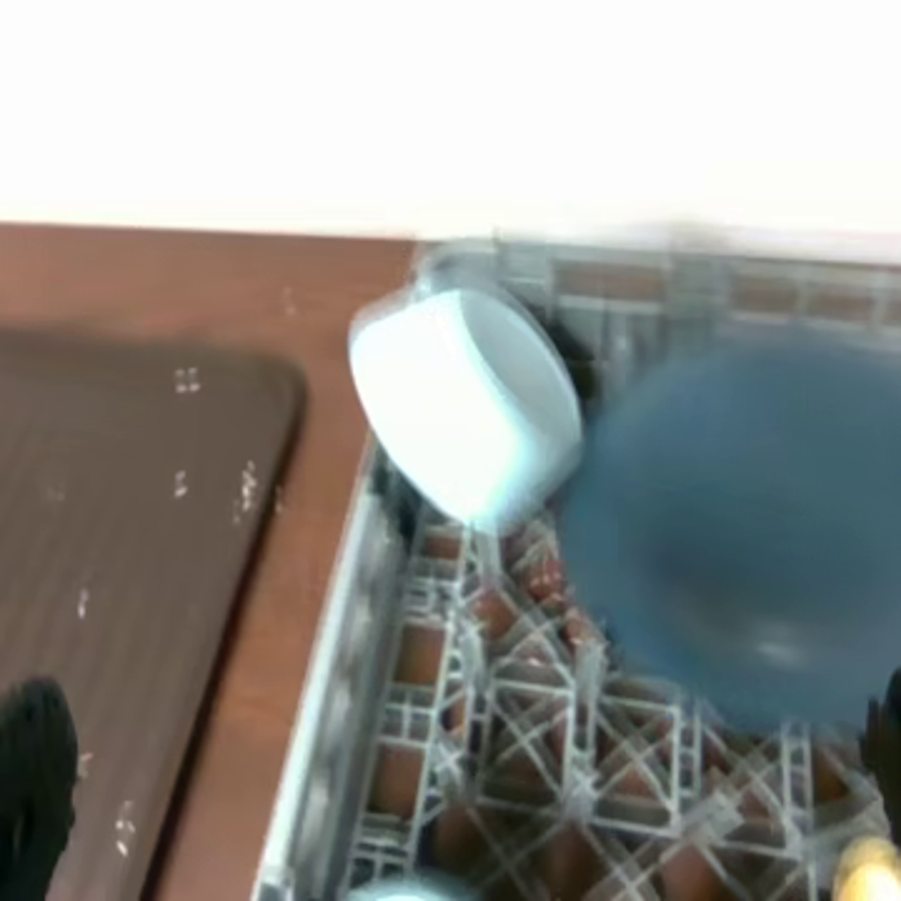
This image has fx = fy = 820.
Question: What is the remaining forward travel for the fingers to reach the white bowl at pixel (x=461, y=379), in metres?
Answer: 0.244

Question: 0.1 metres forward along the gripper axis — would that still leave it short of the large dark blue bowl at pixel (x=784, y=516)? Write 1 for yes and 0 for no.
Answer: 1

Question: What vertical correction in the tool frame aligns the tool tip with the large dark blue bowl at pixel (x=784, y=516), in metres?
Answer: 0.094 down

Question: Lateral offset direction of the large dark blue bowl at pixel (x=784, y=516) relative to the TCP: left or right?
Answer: right

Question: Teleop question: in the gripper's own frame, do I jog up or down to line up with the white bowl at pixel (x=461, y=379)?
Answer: down

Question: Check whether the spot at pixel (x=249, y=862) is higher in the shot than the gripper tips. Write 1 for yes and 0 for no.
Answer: 0

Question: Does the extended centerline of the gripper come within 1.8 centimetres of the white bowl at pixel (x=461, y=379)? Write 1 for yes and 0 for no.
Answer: 0

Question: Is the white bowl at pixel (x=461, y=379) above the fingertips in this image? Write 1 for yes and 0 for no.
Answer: 1

